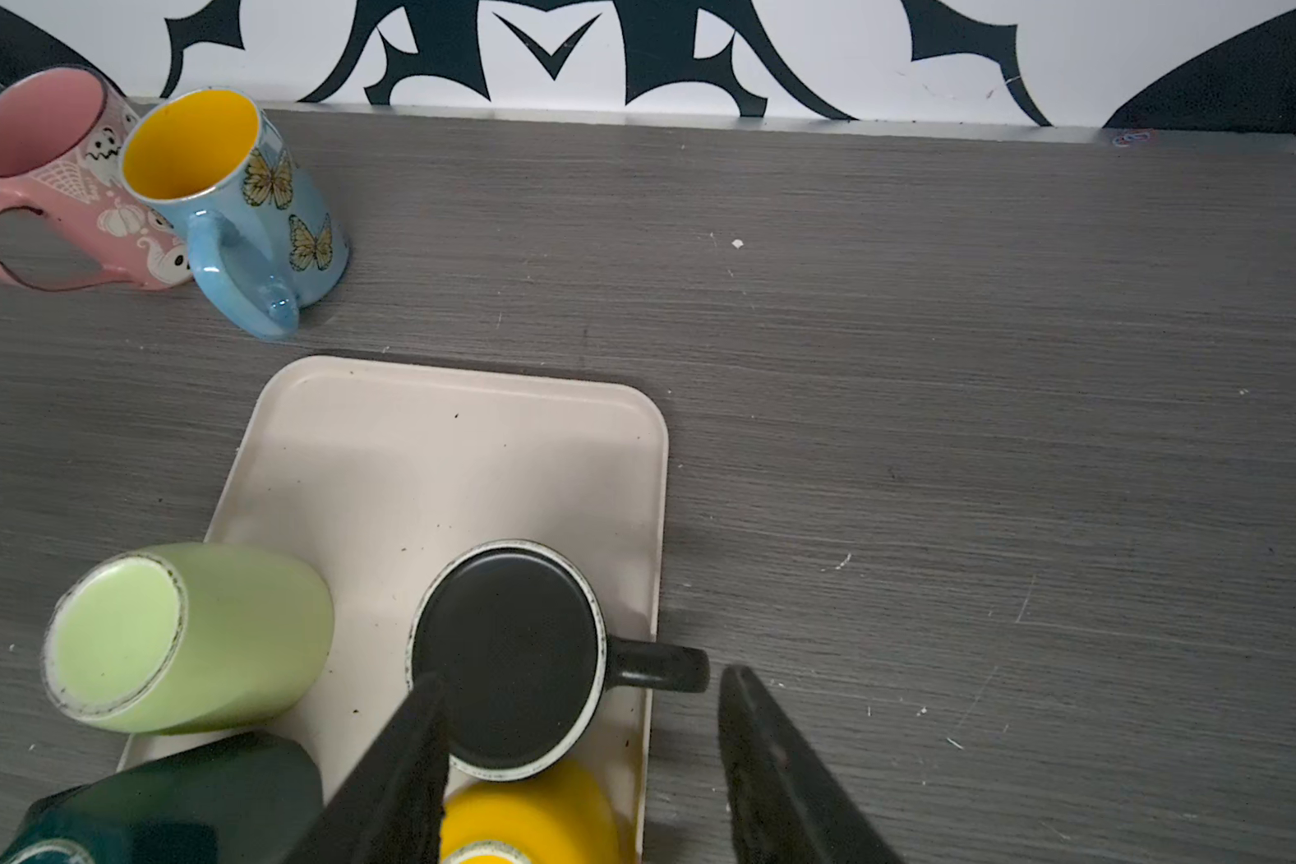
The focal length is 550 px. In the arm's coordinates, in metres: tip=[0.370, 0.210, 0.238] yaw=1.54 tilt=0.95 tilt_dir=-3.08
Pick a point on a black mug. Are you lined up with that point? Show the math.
Black mug: at (524, 656)
Going straight down, the gripper lands at: (625, 685)
Offset right in the picture ≈ -0.038 m
Offset up in the picture ≈ 0.010 m
Picture right, in the arm's axes = (cos(yaw), sin(yaw)) = (cos(1.54), sin(1.54)) = (0.031, 1.000)
Picture up, in the arm's axes = (-sin(yaw), cos(yaw)) = (-1.000, 0.031)
Move = offset right × picture right + offset up × picture up = -0.038 × (0.031, 1.000) + 0.010 × (-1.000, 0.031) = (-0.011, -0.038) m
Target = tip + move = (0.370, 0.210) + (-0.011, -0.038) = (0.359, 0.172) m
Length of the move = √((-0.011)² + (-0.038)²) = 0.040 m
Lined up (within 0.02 m)? 0.040 ≥ 0.02, so no
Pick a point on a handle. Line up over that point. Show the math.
Handle: at (645, 663)
Going straight down, the gripper lands at: (625, 685)
Offset right in the picture ≈ 0.008 m
Offset up in the picture ≈ 0.007 m
Picture right, in the arm's axes = (cos(yaw), sin(yaw)) = (cos(1.54), sin(1.54)) = (0.031, 1.000)
Picture up, in the arm's axes = (-sin(yaw), cos(yaw)) = (-1.000, 0.031)
Move = offset right × picture right + offset up × picture up = 0.008 × (0.031, 1.000) + 0.007 × (-1.000, 0.031) = (-0.007, 0.008) m
Target = tip + move = (0.370, 0.210) + (-0.007, 0.008) = (0.363, 0.218) m
Length of the move = √((-0.007)² + 0.008²) = 0.011 m
Lined up before the move (within 0.02 m)? 0.011 < 0.02, so yes
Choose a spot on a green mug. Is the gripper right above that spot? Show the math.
Green mug: at (190, 632)
Going straight down, the gripper lands at: (625, 685)
Offset right in the picture ≈ -0.175 m
Offset up in the picture ≈ 0.019 m
Picture right, in the arm's axes = (cos(yaw), sin(yaw)) = (cos(1.54), sin(1.54)) = (0.031, 1.000)
Picture up, in the arm's axes = (-sin(yaw), cos(yaw)) = (-1.000, 0.031)
Move = offset right × picture right + offset up × picture up = -0.175 × (0.031, 1.000) + 0.019 × (-1.000, 0.031) = (-0.024, -0.174) m
Target = tip + move = (0.370, 0.210) + (-0.024, -0.174) = (0.346, 0.036) m
Length of the move = √((-0.024)² + (-0.174)²) = 0.176 m
Lined up (within 0.02 m)? 0.176 ≥ 0.02, so no
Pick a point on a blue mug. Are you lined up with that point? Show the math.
Blue mug: at (206, 163)
Going straight down, the gripper lands at: (625, 685)
Offset right in the picture ≈ -0.262 m
Offset up in the picture ≈ 0.284 m
Picture right, in the arm's axes = (cos(yaw), sin(yaw)) = (cos(1.54), sin(1.54)) = (0.031, 1.000)
Picture up, in the arm's axes = (-sin(yaw), cos(yaw)) = (-1.000, 0.031)
Move = offset right × picture right + offset up × picture up = -0.262 × (0.031, 1.000) + 0.284 × (-1.000, 0.031) = (-0.292, -0.253) m
Target = tip + move = (0.370, 0.210) + (-0.292, -0.253) = (0.078, -0.043) m
Length of the move = √((-0.292)² + (-0.253)²) = 0.386 m
Lined up (within 0.02 m)? 0.386 ≥ 0.02, so no
